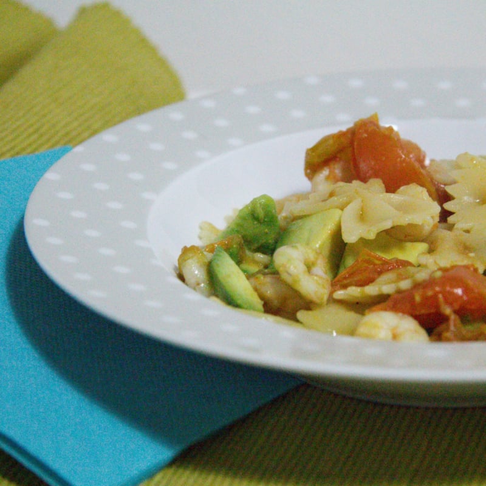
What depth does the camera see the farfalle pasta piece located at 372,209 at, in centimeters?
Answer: 34cm
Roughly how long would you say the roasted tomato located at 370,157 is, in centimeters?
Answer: 4cm
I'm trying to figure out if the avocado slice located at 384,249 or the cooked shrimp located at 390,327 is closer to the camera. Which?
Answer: the cooked shrimp
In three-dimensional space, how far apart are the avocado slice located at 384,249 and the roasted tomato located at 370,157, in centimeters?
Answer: 4cm
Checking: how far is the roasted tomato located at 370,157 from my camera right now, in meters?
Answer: 0.37m
